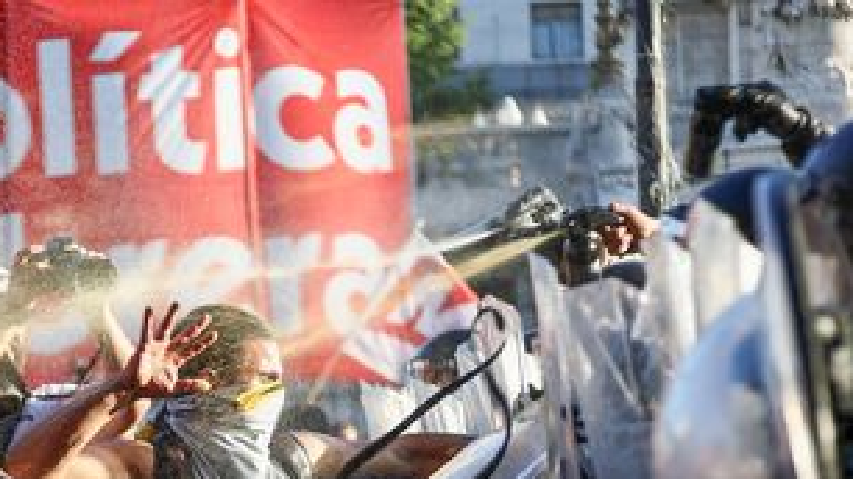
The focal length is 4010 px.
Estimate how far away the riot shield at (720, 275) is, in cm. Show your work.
Edge pixels: (699, 198), (714, 319)
Actual span ≈ 17.7 cm
Span in pixels = √((714 − 699)² + (319 − 198)²) = 122 px
Distance from the camera = focal length × actual span / span in pixels = 4010 × 17.7 / 122 = 581.8 cm
